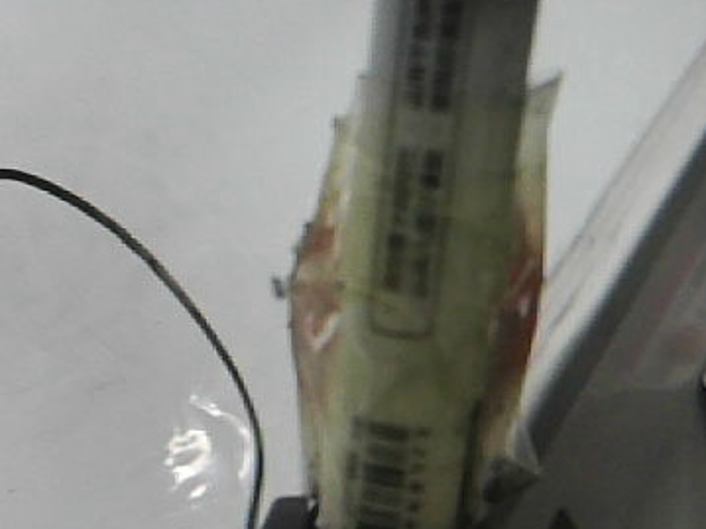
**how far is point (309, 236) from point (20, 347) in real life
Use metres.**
about 0.154 meters

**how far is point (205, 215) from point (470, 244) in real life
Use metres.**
about 0.190 meters

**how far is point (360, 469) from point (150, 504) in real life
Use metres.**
about 0.152 meters

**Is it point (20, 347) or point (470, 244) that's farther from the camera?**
point (20, 347)

